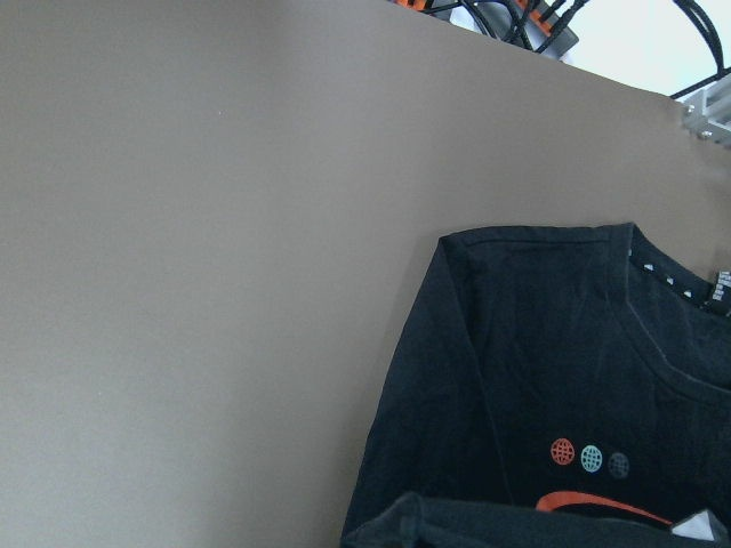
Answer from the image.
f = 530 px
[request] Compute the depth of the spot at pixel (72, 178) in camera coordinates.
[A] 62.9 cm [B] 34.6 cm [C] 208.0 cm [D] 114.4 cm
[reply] [B] 34.6 cm
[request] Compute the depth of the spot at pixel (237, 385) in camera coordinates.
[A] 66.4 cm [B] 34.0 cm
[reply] [B] 34.0 cm
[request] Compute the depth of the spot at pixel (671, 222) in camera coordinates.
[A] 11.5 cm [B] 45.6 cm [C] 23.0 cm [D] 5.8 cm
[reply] [B] 45.6 cm
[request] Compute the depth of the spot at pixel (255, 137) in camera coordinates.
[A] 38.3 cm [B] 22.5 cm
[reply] [A] 38.3 cm
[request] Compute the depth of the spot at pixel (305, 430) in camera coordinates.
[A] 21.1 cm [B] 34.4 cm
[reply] [B] 34.4 cm
